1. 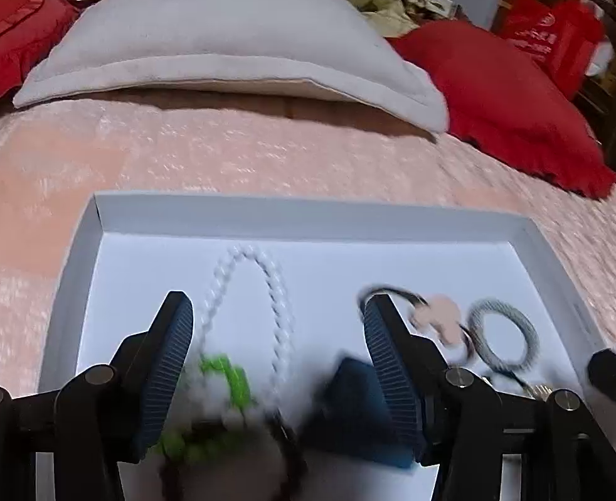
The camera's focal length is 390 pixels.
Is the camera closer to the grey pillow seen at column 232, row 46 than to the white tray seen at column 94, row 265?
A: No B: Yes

A

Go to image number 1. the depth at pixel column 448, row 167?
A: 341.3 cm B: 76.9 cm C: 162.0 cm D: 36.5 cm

D

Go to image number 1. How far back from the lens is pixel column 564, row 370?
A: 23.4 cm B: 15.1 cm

A

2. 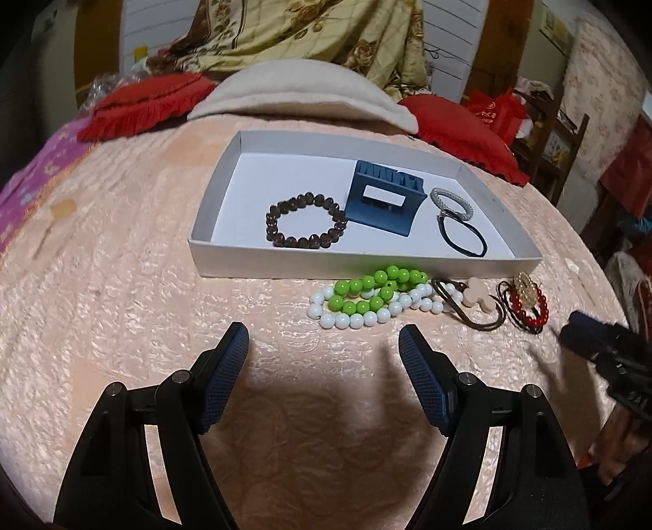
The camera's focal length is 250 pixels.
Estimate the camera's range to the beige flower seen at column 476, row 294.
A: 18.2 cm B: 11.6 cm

A

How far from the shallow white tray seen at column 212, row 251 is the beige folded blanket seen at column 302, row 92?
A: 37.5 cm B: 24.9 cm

A

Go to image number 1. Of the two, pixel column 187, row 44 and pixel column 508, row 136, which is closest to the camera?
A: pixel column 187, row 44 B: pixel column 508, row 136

A

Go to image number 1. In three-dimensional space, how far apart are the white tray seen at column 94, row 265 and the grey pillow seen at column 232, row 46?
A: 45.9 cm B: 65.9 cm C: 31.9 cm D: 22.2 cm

D

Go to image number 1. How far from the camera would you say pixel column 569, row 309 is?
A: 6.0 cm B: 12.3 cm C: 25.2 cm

C

